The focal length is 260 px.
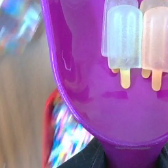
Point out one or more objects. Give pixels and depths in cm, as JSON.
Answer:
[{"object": "purple plastic scoop", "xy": [84, 73], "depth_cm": 10.0}]

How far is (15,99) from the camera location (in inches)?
12.64

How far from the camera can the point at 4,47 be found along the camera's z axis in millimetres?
258

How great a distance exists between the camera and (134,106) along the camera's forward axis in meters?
0.097

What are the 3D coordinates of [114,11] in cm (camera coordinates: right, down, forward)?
(1.1, -2.5, 9.0)

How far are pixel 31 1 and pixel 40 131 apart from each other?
153 mm

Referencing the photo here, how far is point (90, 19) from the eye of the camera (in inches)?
3.77

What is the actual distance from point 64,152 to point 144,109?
22.4cm

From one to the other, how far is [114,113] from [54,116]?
18.4 centimetres

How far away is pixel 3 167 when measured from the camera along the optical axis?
1.199ft

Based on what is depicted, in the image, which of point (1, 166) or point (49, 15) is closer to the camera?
point (49, 15)

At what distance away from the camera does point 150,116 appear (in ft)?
0.310

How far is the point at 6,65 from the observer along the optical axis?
1.006 ft

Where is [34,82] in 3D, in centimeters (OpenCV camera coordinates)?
(-5.4, -0.1, 30.7)

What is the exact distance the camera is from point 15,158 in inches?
13.98

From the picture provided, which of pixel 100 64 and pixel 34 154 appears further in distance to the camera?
pixel 34 154

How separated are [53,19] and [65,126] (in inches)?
8.26

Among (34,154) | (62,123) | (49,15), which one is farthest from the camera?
(34,154)
